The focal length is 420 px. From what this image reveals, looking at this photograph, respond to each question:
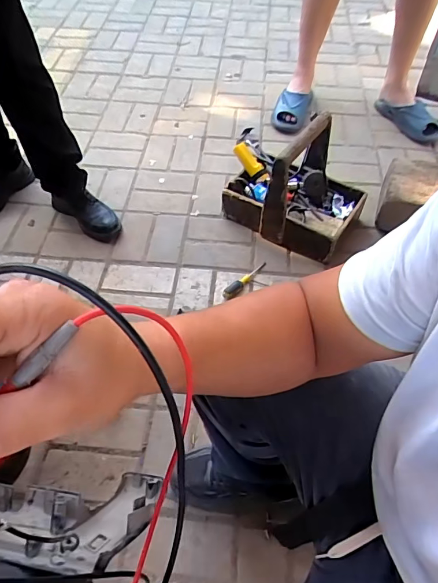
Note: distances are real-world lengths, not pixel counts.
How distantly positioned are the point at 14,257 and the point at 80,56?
3.581 ft

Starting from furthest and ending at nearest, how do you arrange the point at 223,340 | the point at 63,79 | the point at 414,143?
the point at 63,79 → the point at 414,143 → the point at 223,340

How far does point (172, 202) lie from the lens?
131.2 centimetres

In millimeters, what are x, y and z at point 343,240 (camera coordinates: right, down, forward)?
(347, -141, 1180)

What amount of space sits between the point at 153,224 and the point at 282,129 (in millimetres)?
654

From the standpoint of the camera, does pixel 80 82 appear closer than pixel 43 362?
No

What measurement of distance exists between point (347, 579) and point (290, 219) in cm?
84.4

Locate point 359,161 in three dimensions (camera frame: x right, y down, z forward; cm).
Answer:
(48.6, -44.8, 146.2)

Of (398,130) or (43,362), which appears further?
(398,130)

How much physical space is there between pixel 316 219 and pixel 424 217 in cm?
90.8

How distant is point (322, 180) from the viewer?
47.84 inches

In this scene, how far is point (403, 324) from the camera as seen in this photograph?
31.0 centimetres

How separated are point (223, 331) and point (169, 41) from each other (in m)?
2.119

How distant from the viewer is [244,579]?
0.730 m

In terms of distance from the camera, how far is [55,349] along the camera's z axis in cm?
18.4

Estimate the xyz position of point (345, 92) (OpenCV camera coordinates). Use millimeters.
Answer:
(523, -824, 1752)

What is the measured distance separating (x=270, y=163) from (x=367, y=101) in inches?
27.50

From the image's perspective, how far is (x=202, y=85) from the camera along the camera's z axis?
1.779 m

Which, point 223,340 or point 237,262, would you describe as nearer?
point 223,340

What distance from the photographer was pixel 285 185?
41.82 inches

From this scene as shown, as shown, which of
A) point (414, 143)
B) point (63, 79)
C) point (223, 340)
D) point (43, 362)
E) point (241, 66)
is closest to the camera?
point (43, 362)

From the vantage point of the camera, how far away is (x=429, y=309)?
11.44 inches

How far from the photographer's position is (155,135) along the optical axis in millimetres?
1534
